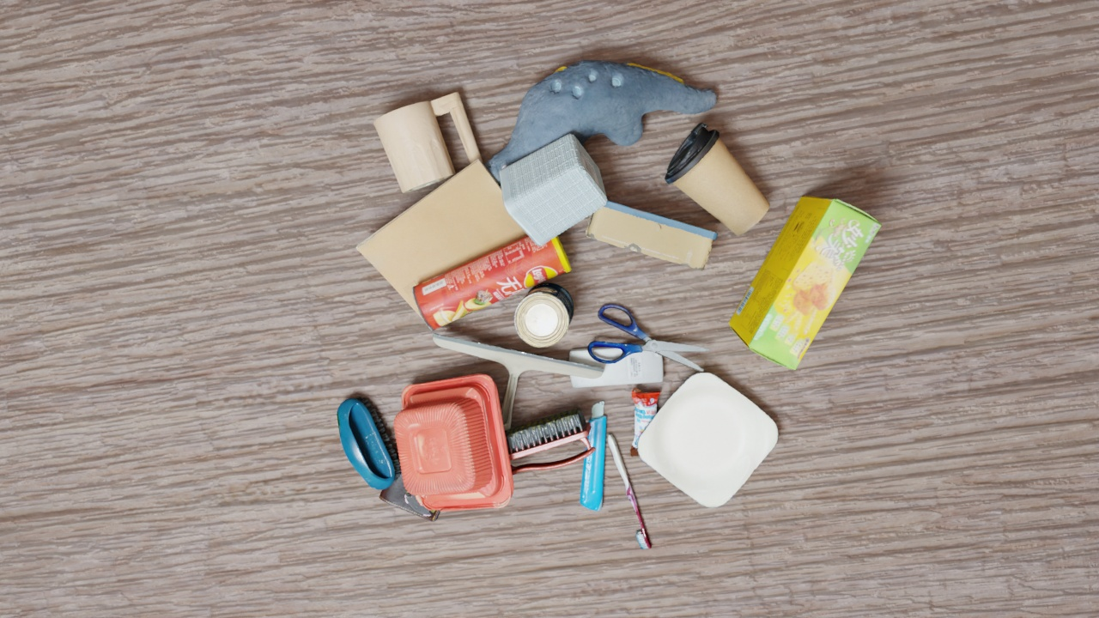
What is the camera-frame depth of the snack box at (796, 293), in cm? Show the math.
Opposite edges: (847, 203), (758, 354)
Real span across the line of sight: about 22.9 cm
Span in the image = sqrt((847 - 758)^2 + (354 - 203)^2) = 175 px
Focal length: about 790 px
Distance from the camera = focal length * real span / span in the image = 790 * 22.9 / 175 = 103.4 cm
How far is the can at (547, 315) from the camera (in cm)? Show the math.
Opposite edges: (544, 282), (544, 347)
Real span across the line of sight: about 9.1 cm
Span in the image = 347 - 282 = 65 px
Distance from the camera = focal length * real span / span in the image = 790 * 9.1 / 65 = 110.6 cm
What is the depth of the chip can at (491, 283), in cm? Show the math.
Opposite edges: (417, 310), (562, 248)
Real span across the line of sight: about 21.9 cm
Span in the image = sqrt((562 - 417)^2 + (310 - 248)^2) = 158 px
Distance from the camera = focal length * real span / span in the image = 790 * 21.9 / 158 = 109.5 cm
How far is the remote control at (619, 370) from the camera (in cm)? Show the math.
Opposite edges: (570, 376), (663, 373)
Real span across the line of sight: about 13.5 cm
Span in the image = sqrt((663 - 570)^2 + (376 - 373)^2) = 93 px
Distance from the camera = focal length * real span / span in the image = 790 * 13.5 / 93 = 114.7 cm
